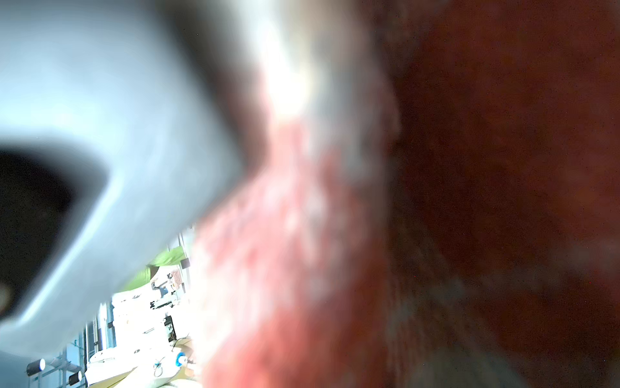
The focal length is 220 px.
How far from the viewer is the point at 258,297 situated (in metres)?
0.054

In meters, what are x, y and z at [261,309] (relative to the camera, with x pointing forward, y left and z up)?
(0.053, 0.010, -0.027)

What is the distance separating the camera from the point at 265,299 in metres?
0.053

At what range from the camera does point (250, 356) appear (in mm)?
52

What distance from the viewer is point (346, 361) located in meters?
0.050

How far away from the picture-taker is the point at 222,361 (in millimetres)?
55

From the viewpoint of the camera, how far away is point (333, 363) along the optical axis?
0.163 ft

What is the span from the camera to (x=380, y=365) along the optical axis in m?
0.050

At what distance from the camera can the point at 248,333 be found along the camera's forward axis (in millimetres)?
53

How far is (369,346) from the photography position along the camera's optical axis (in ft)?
0.166
